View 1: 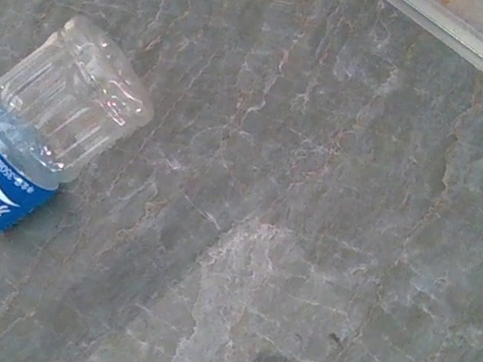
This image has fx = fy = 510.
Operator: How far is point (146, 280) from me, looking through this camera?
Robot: Depth: 27.7 centimetres.
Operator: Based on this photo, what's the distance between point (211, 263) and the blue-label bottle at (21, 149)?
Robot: Looks like 11.7 centimetres.
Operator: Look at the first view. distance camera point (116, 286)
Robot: Looks like 27.7 centimetres.
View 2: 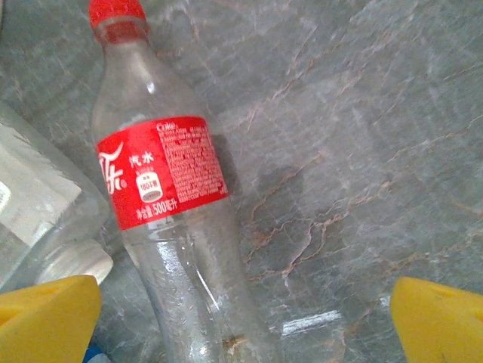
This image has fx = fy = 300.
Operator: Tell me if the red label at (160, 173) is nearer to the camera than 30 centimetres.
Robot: Yes
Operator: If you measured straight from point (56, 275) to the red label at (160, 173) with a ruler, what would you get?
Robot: About 9.5 centimetres apart.
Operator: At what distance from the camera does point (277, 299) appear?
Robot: Its depth is about 19.1 centimetres.
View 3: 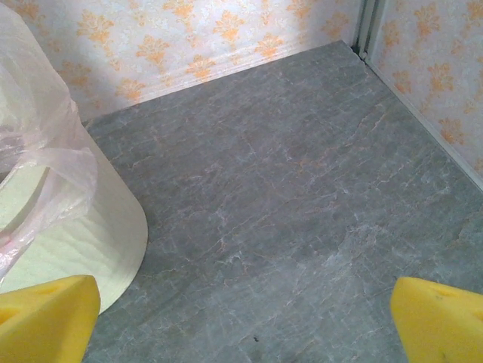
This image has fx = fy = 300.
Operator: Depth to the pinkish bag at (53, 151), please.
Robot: 22.1 centimetres or so.
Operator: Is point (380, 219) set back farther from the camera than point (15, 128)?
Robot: Yes
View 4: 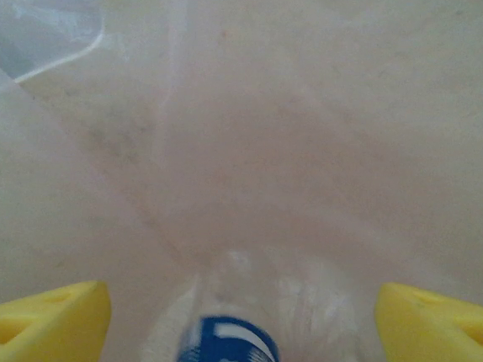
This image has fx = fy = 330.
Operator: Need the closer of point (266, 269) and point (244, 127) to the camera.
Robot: Point (266, 269) is in front.
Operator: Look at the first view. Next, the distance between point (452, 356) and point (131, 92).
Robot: Just about 20.6 centimetres.
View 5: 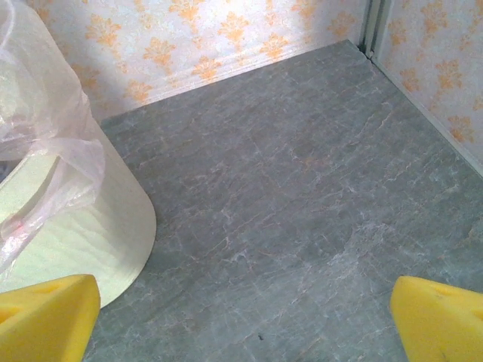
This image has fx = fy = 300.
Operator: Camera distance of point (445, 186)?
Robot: Its depth is about 40.8 centimetres.
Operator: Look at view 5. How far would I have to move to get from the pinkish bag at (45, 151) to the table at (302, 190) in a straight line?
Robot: About 32.6 centimetres, straight-line.
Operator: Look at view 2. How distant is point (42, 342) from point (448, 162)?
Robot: 21.0 centimetres
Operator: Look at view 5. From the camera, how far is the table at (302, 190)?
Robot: It's about 44.2 centimetres away.
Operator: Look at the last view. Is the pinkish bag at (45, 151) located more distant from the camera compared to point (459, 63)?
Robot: No
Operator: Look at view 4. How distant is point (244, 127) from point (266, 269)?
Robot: Close to 15.5 centimetres.
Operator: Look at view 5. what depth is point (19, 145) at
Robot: 20.0 centimetres, roughly.
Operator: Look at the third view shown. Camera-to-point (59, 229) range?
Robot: Close to 25.2 centimetres.
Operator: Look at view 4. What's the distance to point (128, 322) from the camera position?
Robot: Looks like 30.7 centimetres.
